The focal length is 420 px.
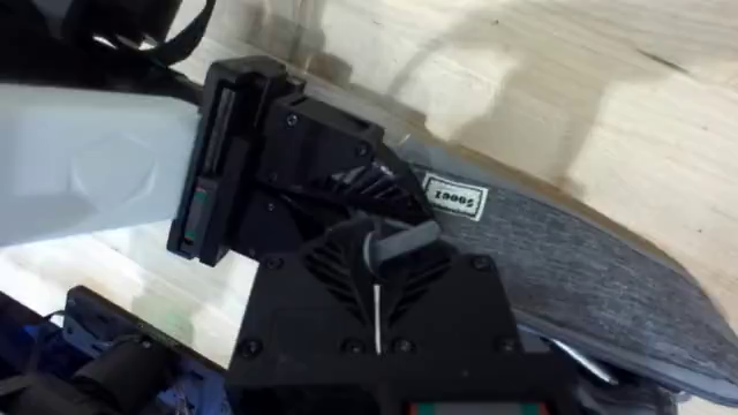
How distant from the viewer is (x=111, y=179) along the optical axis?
16.5 cm

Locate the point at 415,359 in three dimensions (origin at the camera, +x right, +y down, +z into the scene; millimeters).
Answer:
(10, 39, 103)

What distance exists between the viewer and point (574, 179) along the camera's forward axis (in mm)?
265

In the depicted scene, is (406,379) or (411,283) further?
(411,283)

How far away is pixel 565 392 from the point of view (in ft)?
0.313

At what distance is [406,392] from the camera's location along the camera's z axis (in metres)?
0.096

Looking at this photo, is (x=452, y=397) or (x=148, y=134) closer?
(x=452, y=397)

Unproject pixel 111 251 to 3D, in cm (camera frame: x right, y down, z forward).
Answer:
(-24.7, 4.8, 39.6)

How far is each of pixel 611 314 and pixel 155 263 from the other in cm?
36.4

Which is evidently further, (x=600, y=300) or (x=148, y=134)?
(x=600, y=300)

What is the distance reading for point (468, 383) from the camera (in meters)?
0.098

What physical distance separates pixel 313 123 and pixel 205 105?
0.153 ft

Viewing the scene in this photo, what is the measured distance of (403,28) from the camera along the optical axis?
0.878ft

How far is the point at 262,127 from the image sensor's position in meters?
0.196

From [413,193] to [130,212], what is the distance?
12.7 cm

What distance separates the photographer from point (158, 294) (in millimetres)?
395

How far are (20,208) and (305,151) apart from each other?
10.6 centimetres
